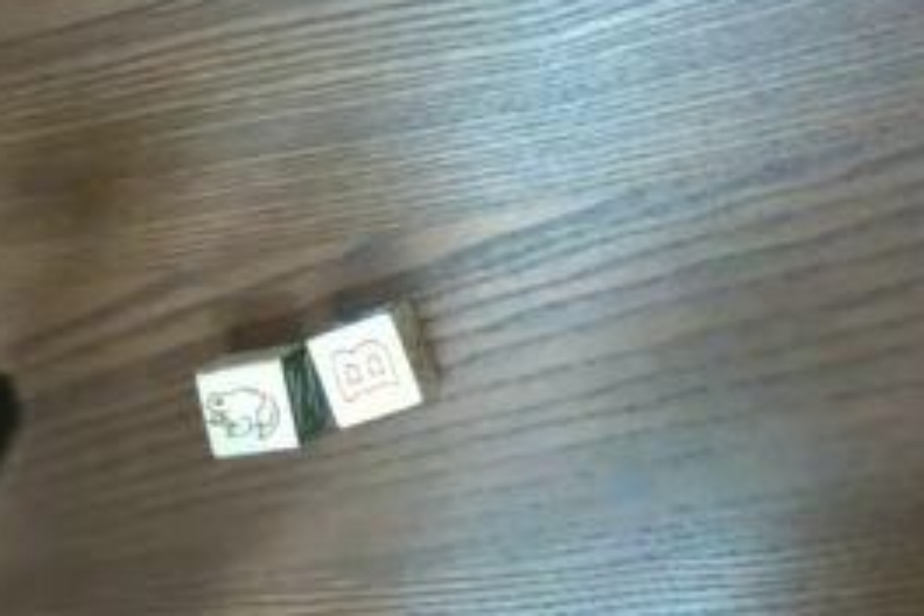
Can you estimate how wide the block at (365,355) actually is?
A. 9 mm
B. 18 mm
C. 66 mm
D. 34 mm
D
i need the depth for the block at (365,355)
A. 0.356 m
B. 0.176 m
A
